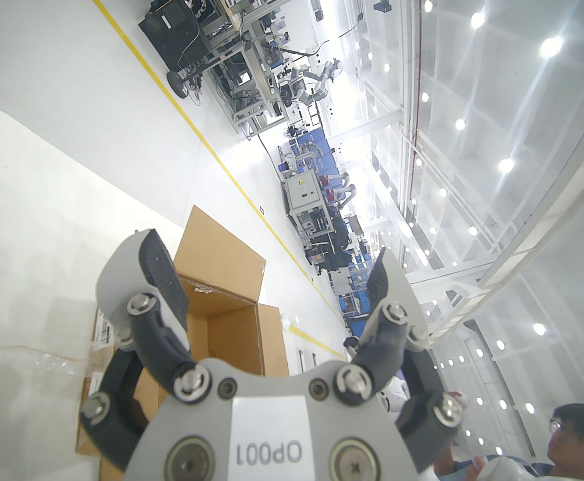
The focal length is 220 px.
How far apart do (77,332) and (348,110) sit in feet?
24.317

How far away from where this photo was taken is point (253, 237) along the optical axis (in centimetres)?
274.0

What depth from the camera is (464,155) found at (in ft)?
13.396

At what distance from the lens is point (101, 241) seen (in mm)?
410

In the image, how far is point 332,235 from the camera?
5163 mm

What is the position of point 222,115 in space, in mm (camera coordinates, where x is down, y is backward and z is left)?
(-1743, -3104, 786)

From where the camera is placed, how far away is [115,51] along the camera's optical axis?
140.5 cm

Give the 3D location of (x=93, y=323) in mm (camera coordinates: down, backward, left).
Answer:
(147, -351, 311)

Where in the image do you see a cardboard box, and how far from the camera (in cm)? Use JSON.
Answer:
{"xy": [227, 314], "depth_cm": 58.5}

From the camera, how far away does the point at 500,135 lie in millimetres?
3191

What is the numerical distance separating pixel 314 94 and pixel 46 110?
3.572 metres

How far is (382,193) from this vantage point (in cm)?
643.3

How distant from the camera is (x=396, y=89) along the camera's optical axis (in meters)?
5.276

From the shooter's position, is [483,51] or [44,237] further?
[483,51]

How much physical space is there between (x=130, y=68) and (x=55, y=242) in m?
1.892

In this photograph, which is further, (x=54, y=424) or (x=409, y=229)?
(x=409, y=229)

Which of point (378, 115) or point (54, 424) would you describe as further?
point (378, 115)

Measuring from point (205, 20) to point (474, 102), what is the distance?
4274 mm
